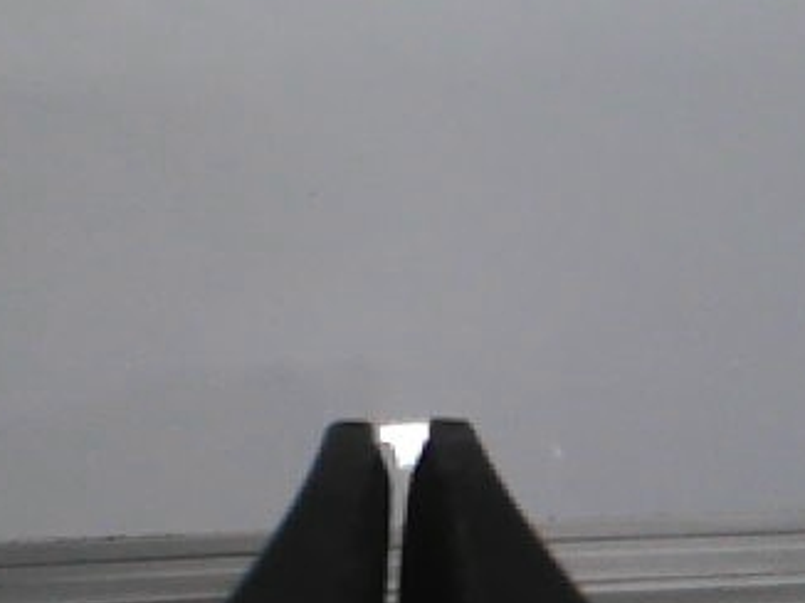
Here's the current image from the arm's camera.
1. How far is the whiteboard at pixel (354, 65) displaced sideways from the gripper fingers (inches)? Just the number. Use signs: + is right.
-0.2
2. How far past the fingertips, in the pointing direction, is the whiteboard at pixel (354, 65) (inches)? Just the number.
2.5
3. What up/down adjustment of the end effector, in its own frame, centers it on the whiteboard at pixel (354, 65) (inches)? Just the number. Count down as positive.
-1.0
